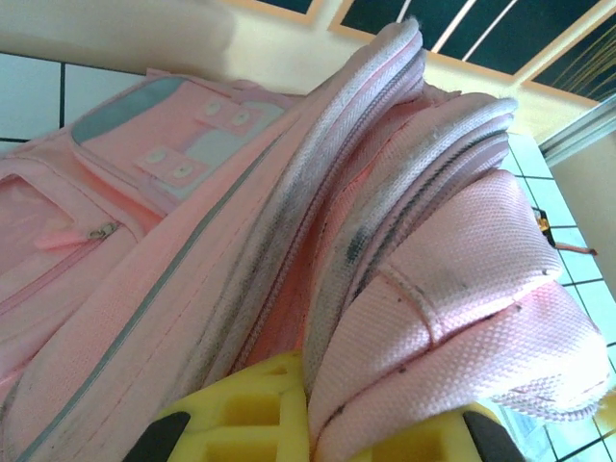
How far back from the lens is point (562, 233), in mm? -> 657
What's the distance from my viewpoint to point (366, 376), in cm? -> 6.0
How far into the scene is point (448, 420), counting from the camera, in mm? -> 61
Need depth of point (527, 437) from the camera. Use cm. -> 44.0
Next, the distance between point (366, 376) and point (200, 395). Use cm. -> 3.1
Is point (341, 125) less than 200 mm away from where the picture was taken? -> yes
